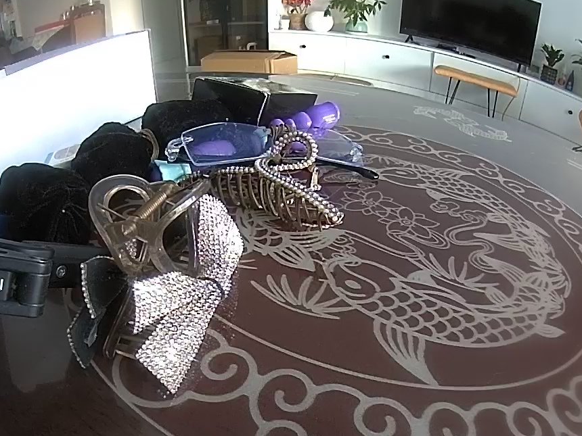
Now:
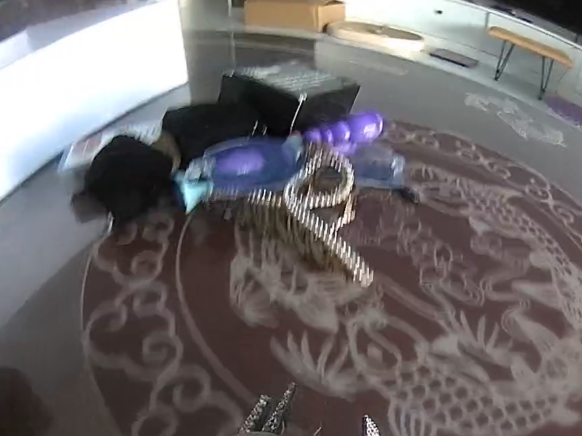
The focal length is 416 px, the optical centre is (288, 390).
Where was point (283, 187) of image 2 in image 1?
[254, 161]
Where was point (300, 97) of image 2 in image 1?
[264, 93]
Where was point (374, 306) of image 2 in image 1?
[347, 250]
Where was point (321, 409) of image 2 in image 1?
[308, 327]
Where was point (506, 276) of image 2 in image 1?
[467, 228]
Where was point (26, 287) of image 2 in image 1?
hidden
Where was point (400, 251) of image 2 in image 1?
[366, 212]
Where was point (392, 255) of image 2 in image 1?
[358, 214]
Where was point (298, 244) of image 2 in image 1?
[270, 207]
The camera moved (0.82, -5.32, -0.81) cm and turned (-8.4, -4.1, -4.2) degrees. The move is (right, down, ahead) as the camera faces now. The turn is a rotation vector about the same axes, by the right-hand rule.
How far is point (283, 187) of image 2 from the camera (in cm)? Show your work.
In image 1: (254, 161)
Lens distortion: too large to triangulate
Depth by eye ≈ 18.9 cm
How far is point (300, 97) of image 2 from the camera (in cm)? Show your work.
In image 1: (264, 93)
Lens distortion: too large to triangulate
Depth by eye ≈ 19.5 cm
